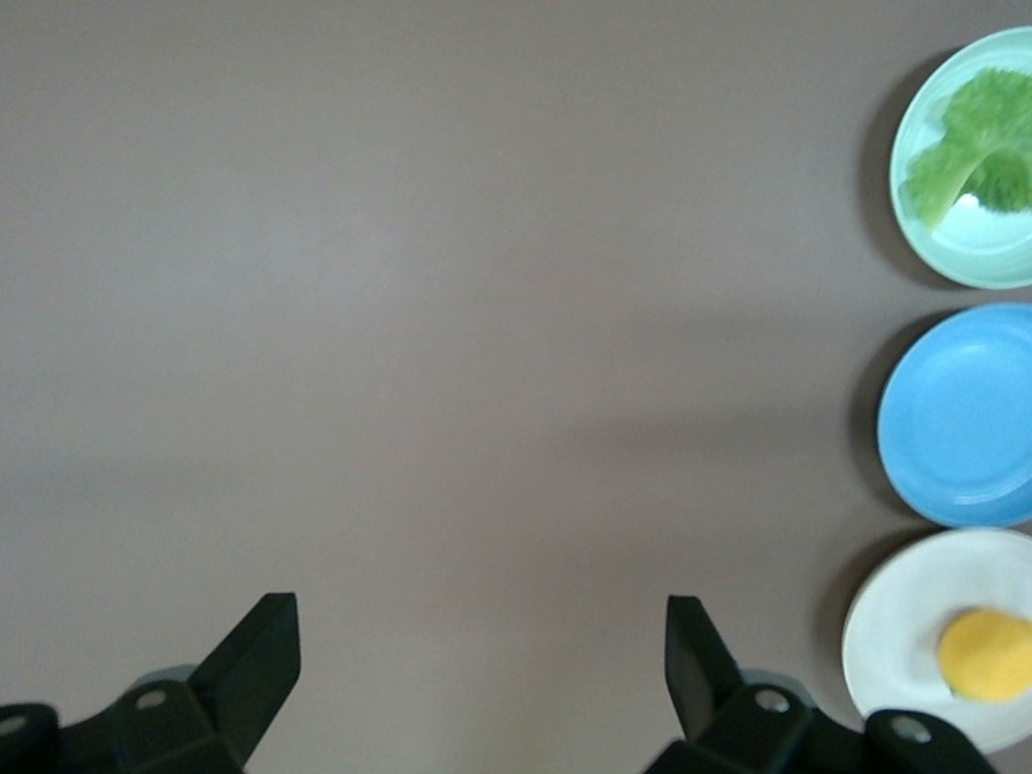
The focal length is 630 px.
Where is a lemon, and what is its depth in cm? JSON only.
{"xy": [987, 653], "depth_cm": 54.3}
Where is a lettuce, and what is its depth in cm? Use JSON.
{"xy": [971, 145], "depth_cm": 50.2}
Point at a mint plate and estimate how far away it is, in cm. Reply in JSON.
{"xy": [968, 260], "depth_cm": 52.3}
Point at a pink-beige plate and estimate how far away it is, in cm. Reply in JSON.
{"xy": [895, 620], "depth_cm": 58.2}
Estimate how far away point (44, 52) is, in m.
0.505
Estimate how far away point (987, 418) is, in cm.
55.0
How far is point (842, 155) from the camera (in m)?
0.523
